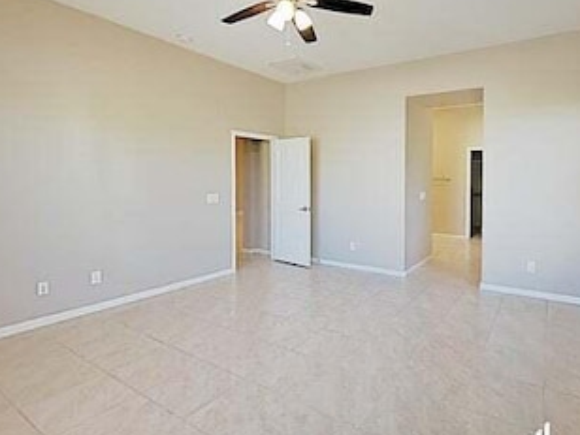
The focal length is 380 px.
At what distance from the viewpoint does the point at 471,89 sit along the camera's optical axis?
166 inches

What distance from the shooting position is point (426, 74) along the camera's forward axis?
4.53 metres

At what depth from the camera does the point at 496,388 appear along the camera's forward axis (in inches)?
93.2

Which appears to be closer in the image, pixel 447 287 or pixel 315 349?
pixel 315 349

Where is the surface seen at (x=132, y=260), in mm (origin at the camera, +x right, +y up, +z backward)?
(-1612, -434, -4738)

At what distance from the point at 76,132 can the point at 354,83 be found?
11.1 feet

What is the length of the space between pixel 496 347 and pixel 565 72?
295 centimetres

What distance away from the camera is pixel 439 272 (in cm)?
517

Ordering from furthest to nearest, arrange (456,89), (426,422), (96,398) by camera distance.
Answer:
(456,89), (96,398), (426,422)

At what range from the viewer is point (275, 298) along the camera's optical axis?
454 cm

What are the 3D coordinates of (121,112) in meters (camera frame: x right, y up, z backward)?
(-1.70, 1.18, -4.46)

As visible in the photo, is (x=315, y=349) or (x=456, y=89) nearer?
(x=315, y=349)

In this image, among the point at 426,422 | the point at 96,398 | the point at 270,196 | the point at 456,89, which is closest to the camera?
the point at 426,422

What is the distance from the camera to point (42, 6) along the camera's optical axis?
12.5ft

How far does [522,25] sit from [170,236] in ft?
15.3

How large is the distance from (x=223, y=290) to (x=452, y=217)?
5.23m

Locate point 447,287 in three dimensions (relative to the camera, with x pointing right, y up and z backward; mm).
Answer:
(2030, -855, -4494)

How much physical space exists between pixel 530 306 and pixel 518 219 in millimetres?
966

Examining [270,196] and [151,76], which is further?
[270,196]

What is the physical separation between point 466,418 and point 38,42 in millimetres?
4588

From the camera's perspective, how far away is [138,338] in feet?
12.1

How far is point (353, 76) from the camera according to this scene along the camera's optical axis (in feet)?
17.4

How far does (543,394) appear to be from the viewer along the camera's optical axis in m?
2.25
